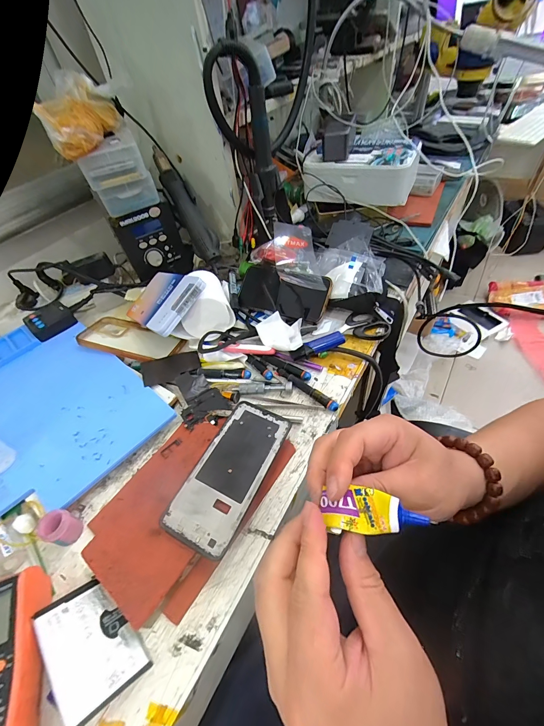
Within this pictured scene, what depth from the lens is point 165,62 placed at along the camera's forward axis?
512 mm

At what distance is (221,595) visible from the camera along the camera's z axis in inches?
11.44

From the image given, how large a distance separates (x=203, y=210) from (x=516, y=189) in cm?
188.2

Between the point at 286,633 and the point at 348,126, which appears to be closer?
the point at 286,633

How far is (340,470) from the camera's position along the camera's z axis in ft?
0.675

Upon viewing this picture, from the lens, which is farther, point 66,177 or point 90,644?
point 66,177

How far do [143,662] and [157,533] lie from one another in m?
0.097

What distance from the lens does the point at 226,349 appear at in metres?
0.477

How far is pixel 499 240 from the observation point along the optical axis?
1532 millimetres

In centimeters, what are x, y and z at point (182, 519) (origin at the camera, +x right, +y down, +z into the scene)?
(-8.8, 15.3, 30.2)

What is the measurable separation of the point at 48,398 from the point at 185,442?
0.818 ft

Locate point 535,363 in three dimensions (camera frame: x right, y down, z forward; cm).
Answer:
(114.6, 0.3, 133.6)

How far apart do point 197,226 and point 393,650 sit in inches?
24.44

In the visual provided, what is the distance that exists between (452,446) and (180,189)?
608mm

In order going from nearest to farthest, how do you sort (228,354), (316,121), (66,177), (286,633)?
(286,633) < (228,354) < (66,177) < (316,121)

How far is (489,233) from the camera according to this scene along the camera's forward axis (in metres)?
1.547

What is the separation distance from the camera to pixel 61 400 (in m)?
0.449

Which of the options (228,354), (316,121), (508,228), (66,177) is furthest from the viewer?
(508,228)

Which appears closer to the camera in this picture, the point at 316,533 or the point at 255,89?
the point at 316,533

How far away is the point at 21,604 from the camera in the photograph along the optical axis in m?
0.272

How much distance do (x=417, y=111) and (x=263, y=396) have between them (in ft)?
4.986

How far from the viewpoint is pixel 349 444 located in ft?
0.715

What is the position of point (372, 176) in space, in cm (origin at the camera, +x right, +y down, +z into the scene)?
(20.8, -38.5, 63.7)
